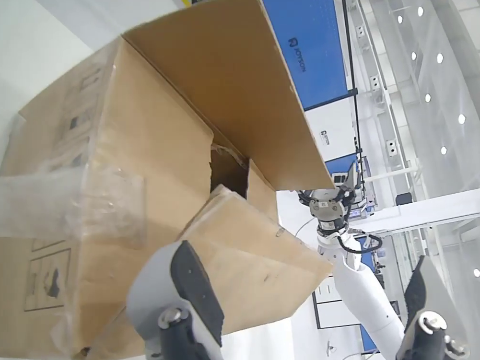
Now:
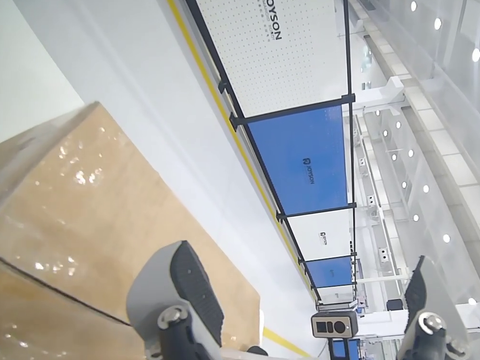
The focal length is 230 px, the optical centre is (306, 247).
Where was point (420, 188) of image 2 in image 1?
[433, 59]
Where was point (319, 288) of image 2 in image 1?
hidden
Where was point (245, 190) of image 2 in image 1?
hidden
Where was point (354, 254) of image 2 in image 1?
[359, 151]
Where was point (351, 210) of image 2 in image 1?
[352, 98]
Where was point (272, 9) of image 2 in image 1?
out of view
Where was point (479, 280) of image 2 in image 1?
out of view
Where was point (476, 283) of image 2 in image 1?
out of view
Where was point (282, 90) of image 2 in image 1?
out of view
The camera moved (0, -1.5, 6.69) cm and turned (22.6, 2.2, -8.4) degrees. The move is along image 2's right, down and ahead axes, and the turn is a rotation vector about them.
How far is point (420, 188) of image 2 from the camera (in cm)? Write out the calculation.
Match in image 1: (433, 59)
Lens distortion: too large to triangulate
Depth by eye ≈ 684.0 cm
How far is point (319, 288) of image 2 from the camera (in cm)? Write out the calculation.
Match in image 1: hidden, so can't triangulate
Depth by eye ≈ 498.7 cm
